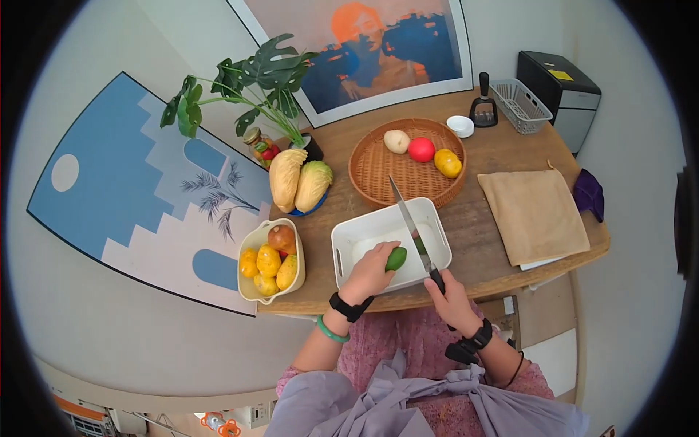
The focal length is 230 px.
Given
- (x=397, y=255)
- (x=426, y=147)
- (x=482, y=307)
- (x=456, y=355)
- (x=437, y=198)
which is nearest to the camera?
(x=456, y=355)

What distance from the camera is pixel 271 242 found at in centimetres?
53.3

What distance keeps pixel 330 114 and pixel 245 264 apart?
0.676 m

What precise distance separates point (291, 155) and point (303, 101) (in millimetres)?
346

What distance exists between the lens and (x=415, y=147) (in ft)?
1.924

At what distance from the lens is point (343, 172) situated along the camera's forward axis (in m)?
0.749

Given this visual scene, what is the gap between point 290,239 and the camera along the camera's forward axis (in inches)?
21.24

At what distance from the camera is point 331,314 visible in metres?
0.367

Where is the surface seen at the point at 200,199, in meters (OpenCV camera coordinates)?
(-0.446, -0.072, 0.553)

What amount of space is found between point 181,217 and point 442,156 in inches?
28.54

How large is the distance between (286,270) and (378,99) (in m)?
0.701

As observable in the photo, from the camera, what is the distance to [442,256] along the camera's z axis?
19.87 inches

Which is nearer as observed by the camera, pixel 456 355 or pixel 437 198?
pixel 456 355

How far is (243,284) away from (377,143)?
0.616 m

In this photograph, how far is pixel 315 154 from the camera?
765 mm

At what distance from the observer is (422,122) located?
0.660 metres

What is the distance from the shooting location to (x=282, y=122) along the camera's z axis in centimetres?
62.4

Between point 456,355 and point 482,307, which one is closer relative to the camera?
point 456,355

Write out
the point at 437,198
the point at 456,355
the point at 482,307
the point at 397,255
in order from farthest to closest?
the point at 482,307
the point at 437,198
the point at 397,255
the point at 456,355

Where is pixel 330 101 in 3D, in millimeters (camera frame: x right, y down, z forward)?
(-80, -489, 802)

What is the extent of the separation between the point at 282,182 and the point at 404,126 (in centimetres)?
44.2

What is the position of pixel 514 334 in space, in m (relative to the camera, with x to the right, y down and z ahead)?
(0.802, 0.543, 0.774)
